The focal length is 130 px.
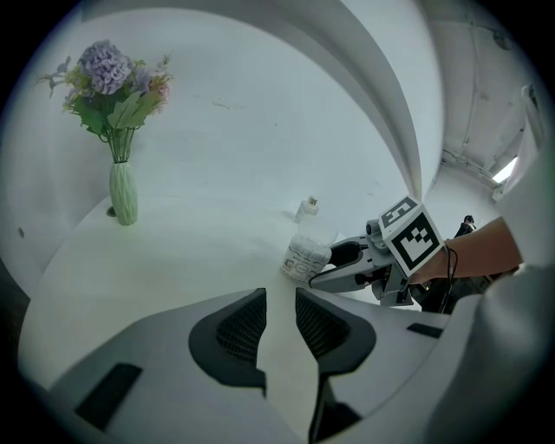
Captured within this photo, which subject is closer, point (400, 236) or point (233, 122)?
point (400, 236)

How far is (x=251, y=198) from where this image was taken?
467 mm

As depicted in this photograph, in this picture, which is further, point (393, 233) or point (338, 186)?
point (338, 186)

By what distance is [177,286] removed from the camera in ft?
0.494

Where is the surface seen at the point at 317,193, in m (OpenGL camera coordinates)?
(0.182, 0.143, -0.617)

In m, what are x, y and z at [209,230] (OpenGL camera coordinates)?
(-0.162, -0.016, -0.279)

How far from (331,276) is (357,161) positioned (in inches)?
28.20

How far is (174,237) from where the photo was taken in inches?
8.69

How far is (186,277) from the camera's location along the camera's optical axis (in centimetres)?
16.8

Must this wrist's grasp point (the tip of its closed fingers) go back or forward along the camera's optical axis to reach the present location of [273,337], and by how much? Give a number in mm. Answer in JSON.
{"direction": "forward", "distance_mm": 33}

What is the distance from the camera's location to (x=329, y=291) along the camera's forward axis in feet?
0.600

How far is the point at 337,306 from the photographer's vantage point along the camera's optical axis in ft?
0.239

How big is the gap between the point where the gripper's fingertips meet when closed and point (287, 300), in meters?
0.120

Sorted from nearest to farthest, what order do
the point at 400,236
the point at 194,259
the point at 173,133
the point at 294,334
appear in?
the point at 400,236, the point at 294,334, the point at 194,259, the point at 173,133

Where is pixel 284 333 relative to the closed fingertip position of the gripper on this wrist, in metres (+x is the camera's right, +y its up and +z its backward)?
(-0.002, -0.102, -0.043)

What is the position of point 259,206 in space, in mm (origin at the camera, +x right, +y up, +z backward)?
(-75, 59, -472)

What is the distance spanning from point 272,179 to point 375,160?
2.467ft

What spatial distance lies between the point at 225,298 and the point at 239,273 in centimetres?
13.7

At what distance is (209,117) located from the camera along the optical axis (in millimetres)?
271

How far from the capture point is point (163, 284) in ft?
0.469

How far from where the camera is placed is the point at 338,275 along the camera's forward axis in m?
0.169

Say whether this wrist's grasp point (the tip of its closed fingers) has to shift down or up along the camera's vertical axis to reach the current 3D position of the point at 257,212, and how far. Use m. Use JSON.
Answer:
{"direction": "up", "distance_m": 0.090}

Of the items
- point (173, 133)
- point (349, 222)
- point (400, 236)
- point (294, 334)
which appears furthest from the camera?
point (349, 222)

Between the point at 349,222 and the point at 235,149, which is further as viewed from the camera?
the point at 349,222

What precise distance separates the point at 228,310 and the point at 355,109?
786 millimetres

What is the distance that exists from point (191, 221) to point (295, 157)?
403mm

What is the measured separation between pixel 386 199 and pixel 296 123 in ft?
4.258
